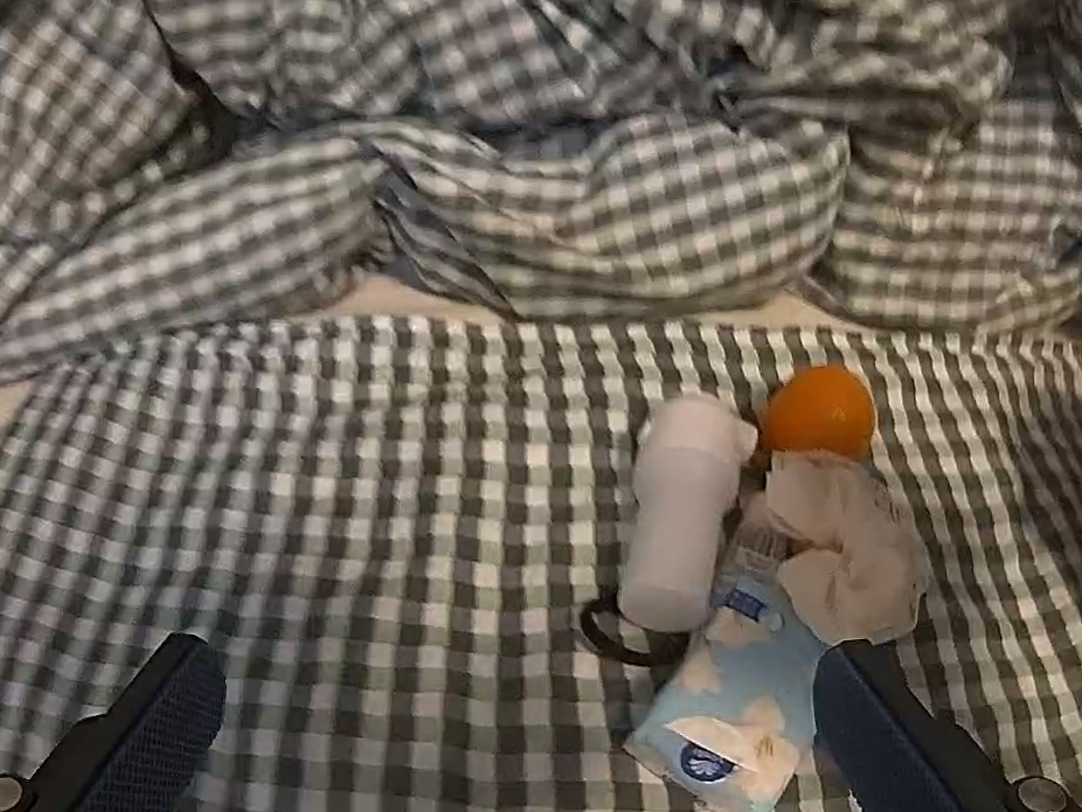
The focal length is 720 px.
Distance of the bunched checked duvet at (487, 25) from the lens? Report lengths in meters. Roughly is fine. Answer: About 0.31 m.
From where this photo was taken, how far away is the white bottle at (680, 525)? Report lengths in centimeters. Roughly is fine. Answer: About 26 cm.
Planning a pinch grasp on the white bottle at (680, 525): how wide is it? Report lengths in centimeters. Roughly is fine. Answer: About 3 cm.
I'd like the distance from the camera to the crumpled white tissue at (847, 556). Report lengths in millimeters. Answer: About 236 mm.
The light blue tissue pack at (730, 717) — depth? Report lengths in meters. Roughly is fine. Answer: About 0.21 m.
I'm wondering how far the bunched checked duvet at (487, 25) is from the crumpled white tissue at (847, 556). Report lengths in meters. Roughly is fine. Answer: About 0.28 m.
